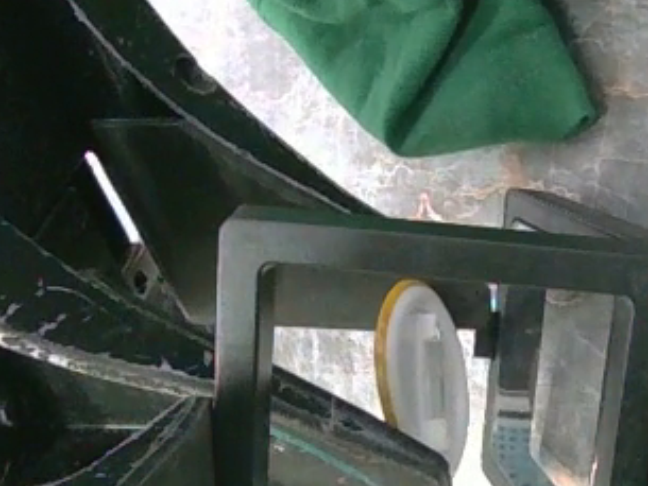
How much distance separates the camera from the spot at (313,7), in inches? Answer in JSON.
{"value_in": 9.9}
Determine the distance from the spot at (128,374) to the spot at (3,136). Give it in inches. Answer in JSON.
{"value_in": 2.3}
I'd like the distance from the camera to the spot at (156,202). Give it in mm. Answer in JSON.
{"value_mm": 208}
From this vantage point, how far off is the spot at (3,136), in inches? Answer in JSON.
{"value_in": 7.2}
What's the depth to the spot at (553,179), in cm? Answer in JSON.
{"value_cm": 21.4}
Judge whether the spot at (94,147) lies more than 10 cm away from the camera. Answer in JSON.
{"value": true}
